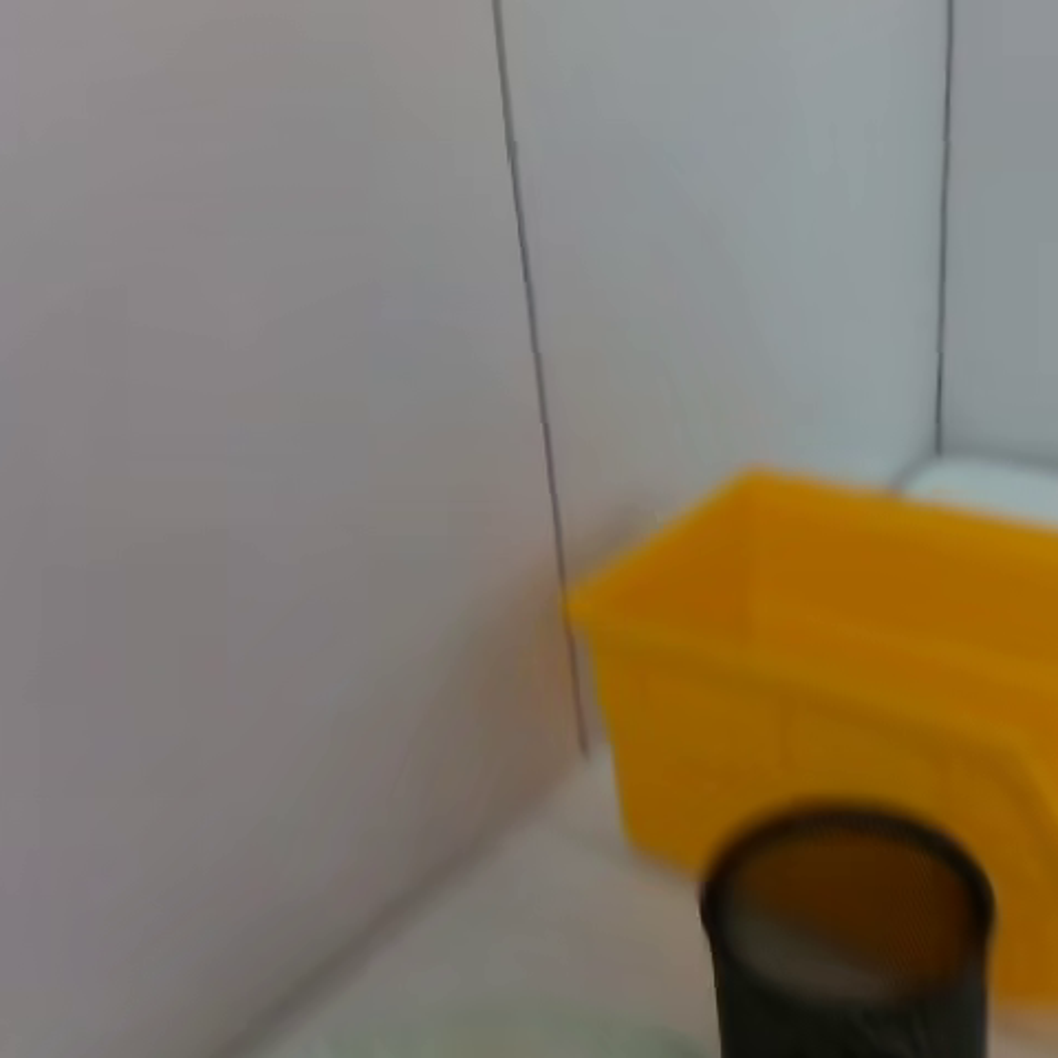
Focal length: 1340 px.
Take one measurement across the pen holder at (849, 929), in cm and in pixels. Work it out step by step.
Actual size: about 7.7 cm
Edges: (706, 933), (990, 933)
Size in pixels = 990 - 706 = 284 px
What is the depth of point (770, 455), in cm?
72.8
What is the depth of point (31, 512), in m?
0.377
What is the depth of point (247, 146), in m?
0.412
